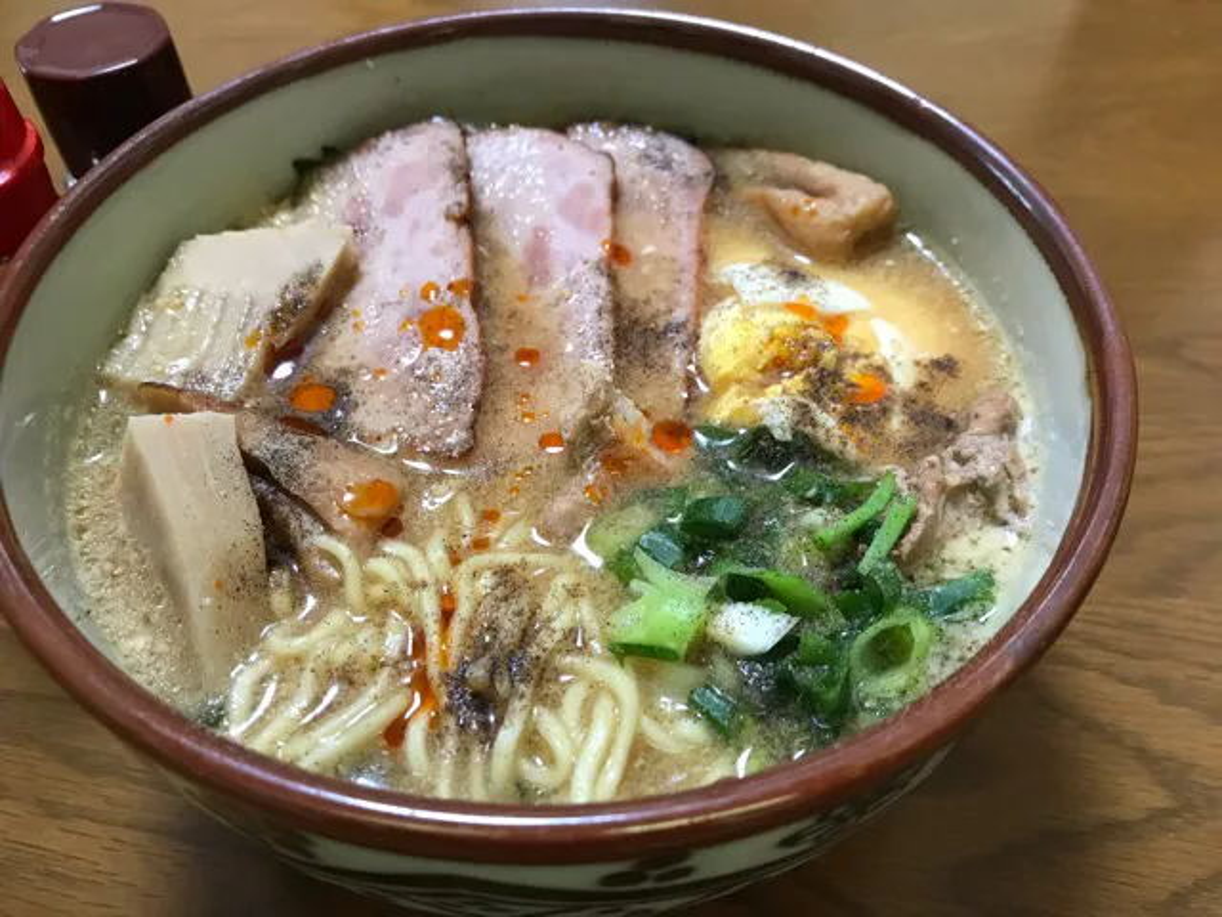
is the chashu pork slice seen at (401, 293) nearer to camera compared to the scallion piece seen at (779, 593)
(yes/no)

no

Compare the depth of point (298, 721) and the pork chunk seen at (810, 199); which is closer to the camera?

point (298, 721)

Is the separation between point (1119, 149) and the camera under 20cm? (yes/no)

no

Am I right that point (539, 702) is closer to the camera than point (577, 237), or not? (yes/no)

yes

